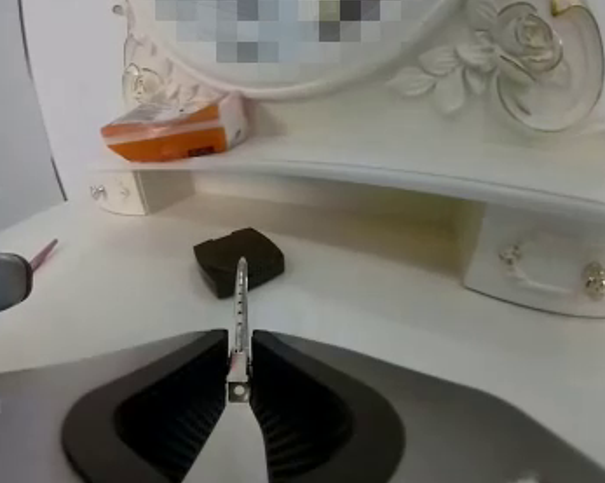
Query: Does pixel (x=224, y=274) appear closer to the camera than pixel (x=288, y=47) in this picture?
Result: yes
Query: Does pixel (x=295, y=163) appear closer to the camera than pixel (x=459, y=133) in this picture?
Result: yes
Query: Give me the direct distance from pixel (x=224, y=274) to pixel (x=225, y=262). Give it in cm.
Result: 1.6 cm
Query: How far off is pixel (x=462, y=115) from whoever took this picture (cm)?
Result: 22.7 cm
